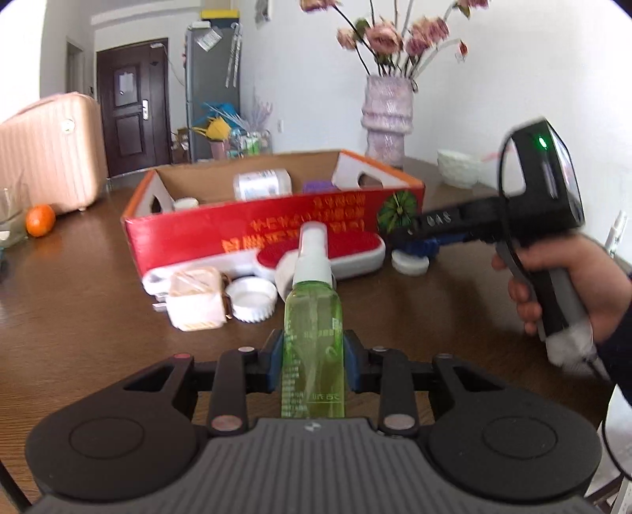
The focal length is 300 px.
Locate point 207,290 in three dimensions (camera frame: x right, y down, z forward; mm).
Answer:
(-78, 19, 203)

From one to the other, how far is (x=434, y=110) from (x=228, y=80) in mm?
2562

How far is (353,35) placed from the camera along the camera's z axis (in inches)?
19.75

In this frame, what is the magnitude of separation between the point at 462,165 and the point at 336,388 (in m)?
0.599

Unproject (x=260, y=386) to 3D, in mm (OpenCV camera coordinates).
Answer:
(-19, 42, 95)

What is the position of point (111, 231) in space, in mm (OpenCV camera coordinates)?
(-301, -49, 361)

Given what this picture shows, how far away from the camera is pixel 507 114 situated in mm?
535

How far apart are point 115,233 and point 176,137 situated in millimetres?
4234

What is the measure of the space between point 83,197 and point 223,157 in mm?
2199

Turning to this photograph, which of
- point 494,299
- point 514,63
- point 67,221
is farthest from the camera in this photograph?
point 514,63

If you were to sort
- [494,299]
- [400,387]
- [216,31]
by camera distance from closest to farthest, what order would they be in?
[400,387], [494,299], [216,31]

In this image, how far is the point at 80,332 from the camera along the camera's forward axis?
0.191 metres

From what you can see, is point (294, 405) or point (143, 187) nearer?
point (294, 405)

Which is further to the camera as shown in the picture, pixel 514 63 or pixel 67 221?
pixel 514 63

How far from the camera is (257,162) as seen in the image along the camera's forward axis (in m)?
0.453

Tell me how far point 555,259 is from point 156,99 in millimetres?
4884

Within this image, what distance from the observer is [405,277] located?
0.924 ft

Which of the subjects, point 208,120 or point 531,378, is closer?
point 531,378

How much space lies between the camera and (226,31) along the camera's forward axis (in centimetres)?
216.8

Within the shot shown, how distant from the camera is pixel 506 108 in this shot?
20.89 inches

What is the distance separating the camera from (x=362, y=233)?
30.0 centimetres

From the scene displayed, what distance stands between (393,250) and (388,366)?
0.231 m

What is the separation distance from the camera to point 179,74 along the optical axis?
342.9 centimetres
